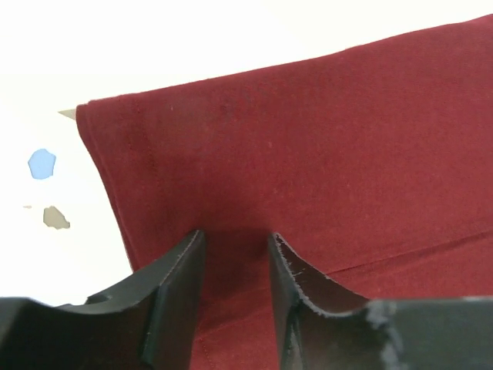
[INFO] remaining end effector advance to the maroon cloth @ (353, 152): 0.039 m
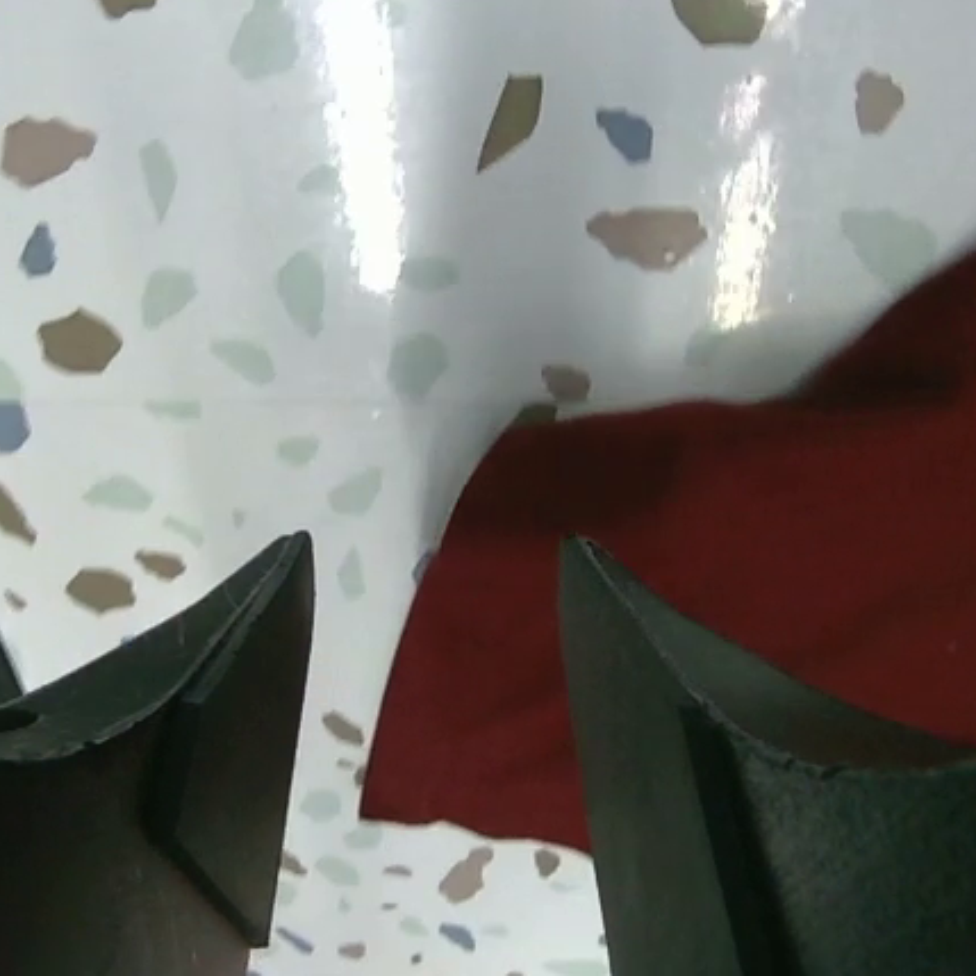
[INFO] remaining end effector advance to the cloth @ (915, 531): 0.023 m
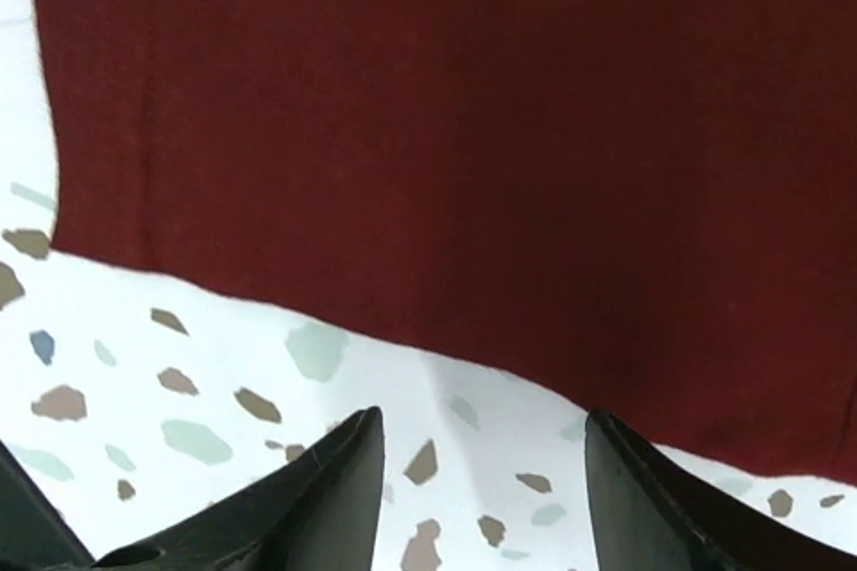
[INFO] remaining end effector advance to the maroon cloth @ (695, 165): 0.030 m
